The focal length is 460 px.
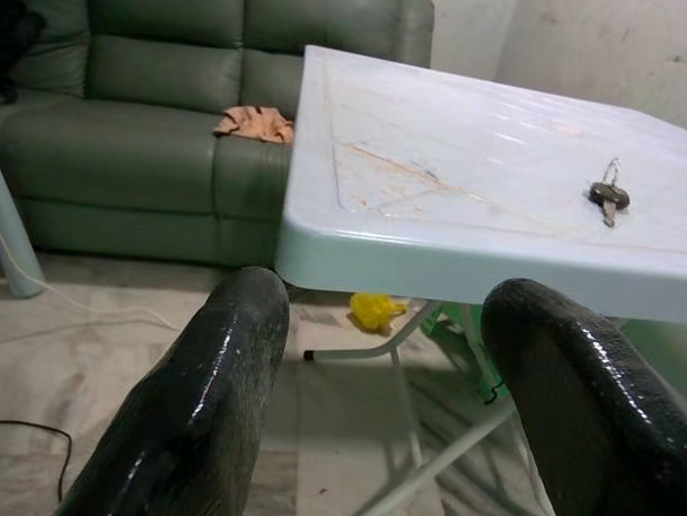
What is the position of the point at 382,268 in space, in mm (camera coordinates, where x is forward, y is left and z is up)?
(303, -26, -6)

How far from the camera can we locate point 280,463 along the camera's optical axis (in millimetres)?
959

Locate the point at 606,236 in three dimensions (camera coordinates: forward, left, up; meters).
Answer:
(0.360, -0.208, 0.017)

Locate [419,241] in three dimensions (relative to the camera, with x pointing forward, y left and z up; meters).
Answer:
(0.301, -0.050, 0.011)

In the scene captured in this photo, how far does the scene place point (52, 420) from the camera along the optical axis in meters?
0.967

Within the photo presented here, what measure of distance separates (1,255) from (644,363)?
1434mm

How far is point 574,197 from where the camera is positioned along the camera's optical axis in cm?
42.6

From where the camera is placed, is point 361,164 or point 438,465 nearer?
point 361,164

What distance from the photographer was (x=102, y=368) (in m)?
1.092

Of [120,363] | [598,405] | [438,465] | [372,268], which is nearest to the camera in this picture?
[598,405]

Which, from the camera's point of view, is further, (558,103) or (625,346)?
(558,103)

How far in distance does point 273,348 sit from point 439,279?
23.4 cm

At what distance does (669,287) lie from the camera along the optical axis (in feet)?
1.075

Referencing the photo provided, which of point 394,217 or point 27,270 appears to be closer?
point 394,217

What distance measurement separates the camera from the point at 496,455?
1054 mm

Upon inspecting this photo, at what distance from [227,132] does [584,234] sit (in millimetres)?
1104

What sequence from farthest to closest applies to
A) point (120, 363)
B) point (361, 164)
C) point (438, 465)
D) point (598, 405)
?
point (120, 363)
point (438, 465)
point (361, 164)
point (598, 405)

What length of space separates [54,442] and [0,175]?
63.0 centimetres

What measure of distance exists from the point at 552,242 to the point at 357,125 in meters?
0.258

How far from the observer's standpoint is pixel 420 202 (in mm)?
354

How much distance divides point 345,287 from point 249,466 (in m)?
0.234

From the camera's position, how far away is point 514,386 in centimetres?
9.1

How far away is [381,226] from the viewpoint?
30.9 cm
